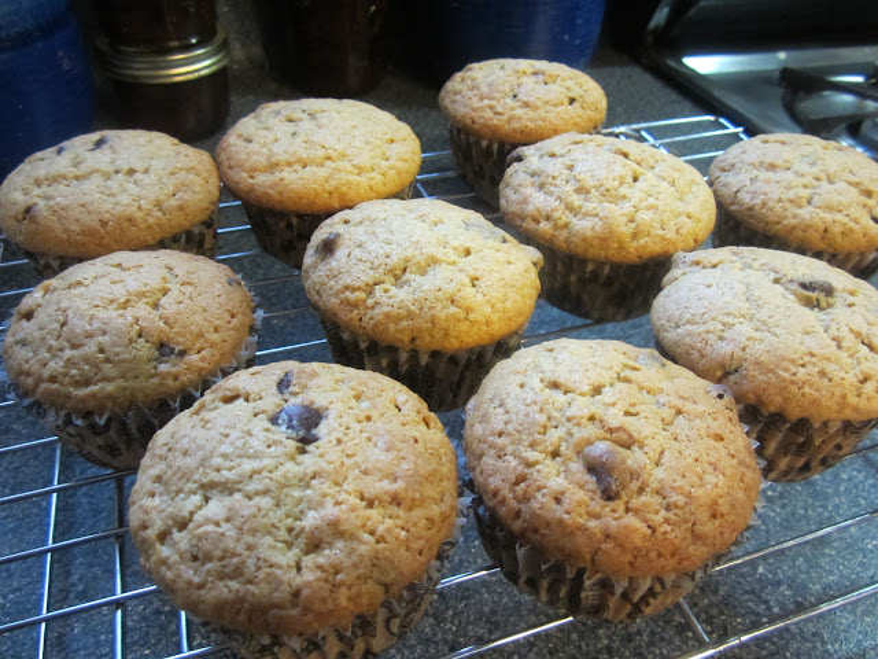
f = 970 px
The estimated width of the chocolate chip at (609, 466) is 11 millimetres.
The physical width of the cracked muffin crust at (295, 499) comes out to 71 millimetres.
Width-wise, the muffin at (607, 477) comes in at 68 millimetres.
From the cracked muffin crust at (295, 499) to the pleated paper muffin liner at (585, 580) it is 67 millimetres.
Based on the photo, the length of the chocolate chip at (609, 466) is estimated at 16 millimetres.
